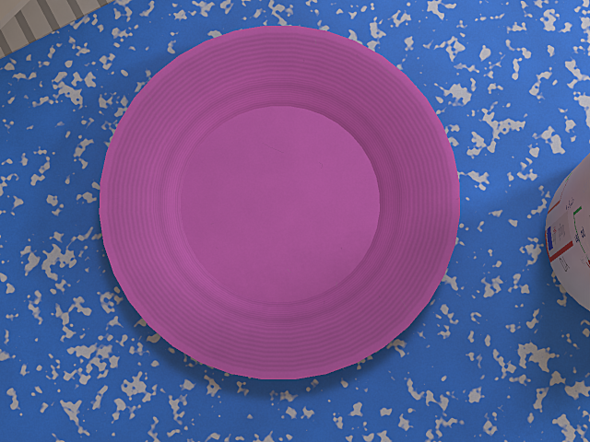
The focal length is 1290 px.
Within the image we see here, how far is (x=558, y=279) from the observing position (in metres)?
0.573

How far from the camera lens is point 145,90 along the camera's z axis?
22.92 inches

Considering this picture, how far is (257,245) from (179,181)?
46 mm

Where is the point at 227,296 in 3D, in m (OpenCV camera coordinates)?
(-0.030, 0.034, 0.575)

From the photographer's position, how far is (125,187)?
22.70 inches

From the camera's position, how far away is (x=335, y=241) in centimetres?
58.0

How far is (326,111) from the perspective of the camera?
0.589 metres

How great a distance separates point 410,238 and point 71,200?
0.509ft

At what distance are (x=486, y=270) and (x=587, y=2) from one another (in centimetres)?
13.6

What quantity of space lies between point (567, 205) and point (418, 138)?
81 mm

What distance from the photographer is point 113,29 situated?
1.977 feet

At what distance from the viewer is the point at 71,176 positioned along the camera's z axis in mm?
591

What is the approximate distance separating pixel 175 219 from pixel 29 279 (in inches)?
2.81

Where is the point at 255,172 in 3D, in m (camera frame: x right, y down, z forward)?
(-0.018, -0.022, 0.586)

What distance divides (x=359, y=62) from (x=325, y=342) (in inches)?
5.02

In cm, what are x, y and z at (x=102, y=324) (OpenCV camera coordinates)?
(-8.6, 4.7, 57.9)

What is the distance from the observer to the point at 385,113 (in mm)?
582

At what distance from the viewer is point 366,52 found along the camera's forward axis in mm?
584
